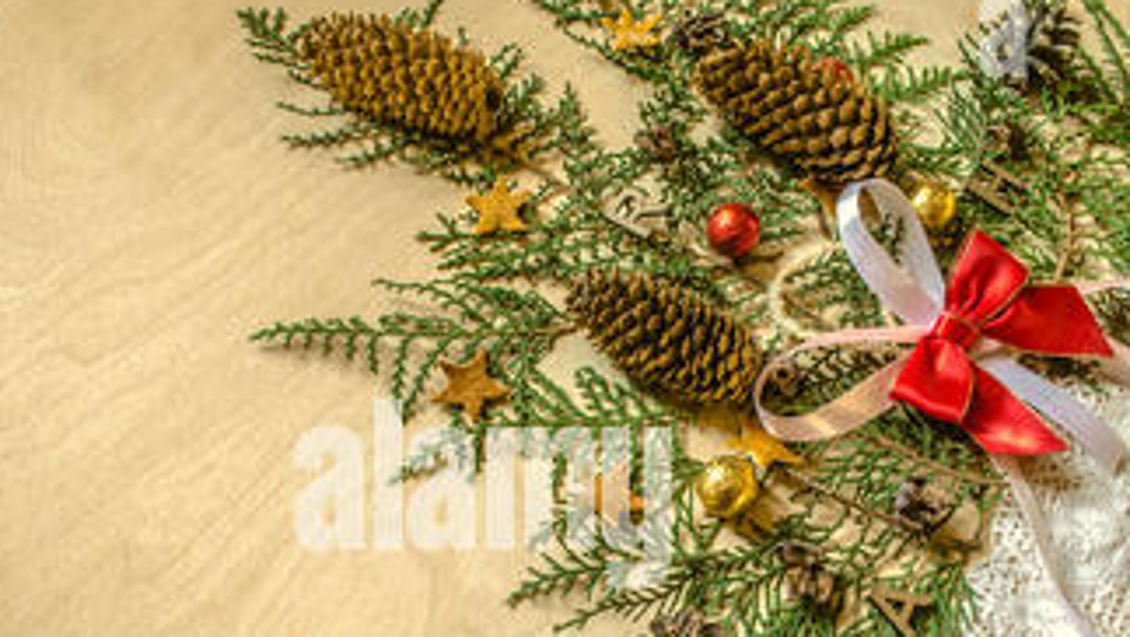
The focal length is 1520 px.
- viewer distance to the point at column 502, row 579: 444 millimetres
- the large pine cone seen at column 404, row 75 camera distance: 467 millimetres
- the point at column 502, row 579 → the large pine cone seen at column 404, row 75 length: 159 millimetres
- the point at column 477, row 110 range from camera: 470 millimetres
